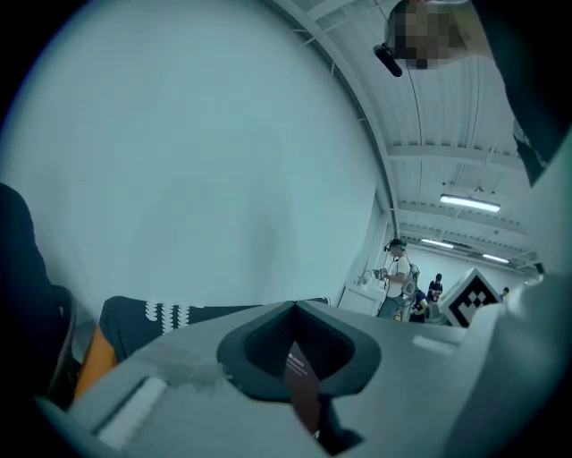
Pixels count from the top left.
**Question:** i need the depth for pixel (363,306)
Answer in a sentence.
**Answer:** That's 1308mm.

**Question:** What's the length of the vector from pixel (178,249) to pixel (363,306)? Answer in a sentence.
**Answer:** They're about 1700mm apart.

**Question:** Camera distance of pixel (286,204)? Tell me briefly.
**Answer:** Roughly 748mm from the viewpoint.

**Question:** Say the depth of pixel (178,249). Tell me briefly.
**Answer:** 426mm, roughly.

